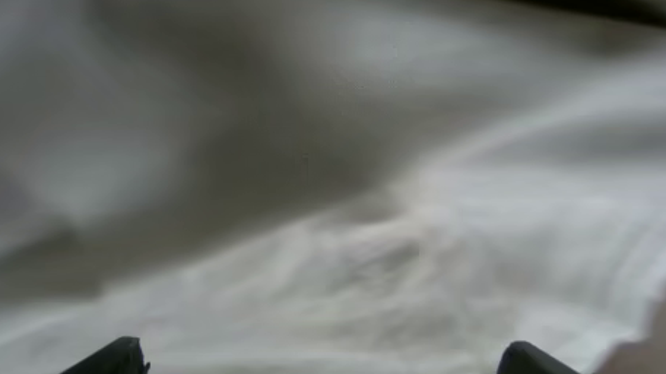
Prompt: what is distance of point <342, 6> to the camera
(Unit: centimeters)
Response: about 10.4 centimeters

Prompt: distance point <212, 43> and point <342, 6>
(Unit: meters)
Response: about 0.030 meters

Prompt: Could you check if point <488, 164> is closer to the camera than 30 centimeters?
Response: yes

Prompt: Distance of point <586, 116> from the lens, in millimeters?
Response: about 123 millimeters

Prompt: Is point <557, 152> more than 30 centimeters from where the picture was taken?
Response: no

